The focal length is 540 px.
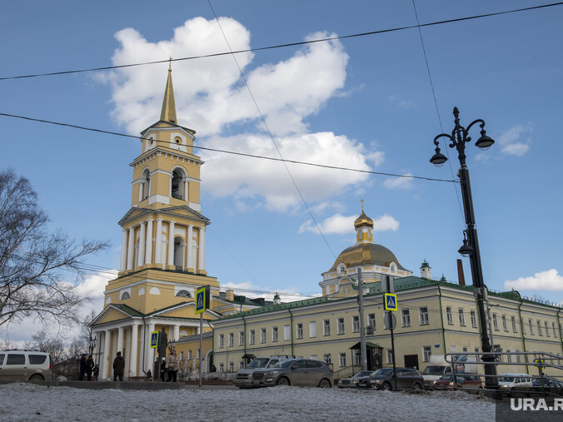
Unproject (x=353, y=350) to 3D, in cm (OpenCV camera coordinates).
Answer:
(562, 1086, 4230)

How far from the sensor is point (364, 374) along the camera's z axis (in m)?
25.5

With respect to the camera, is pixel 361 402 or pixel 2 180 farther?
pixel 2 180

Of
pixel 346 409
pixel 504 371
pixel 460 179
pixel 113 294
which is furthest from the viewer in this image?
pixel 113 294

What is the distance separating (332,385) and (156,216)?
4547 centimetres

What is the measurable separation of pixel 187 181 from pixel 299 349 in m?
31.3

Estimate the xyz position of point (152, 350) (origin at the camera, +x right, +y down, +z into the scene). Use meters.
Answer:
(-14.35, 15.51, 60.18)

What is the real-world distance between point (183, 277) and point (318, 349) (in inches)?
1000

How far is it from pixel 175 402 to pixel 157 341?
1659 cm

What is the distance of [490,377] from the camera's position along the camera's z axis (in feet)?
48.5

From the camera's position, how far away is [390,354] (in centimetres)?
4058

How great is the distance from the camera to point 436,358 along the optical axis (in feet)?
120

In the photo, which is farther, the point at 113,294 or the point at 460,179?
the point at 113,294

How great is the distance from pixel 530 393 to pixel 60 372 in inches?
1875

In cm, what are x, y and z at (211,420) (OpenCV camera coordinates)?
(-108, 326, 840)

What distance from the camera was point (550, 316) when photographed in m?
52.7

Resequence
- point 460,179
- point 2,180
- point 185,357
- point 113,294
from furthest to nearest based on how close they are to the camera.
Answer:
1. point 113,294
2. point 185,357
3. point 2,180
4. point 460,179

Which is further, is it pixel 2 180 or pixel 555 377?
pixel 2 180

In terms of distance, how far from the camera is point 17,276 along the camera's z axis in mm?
26209

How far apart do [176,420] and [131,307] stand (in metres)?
58.8

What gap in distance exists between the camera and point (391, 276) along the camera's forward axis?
22.5 m

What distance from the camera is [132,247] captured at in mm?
68824

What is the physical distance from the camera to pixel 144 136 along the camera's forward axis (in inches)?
2764
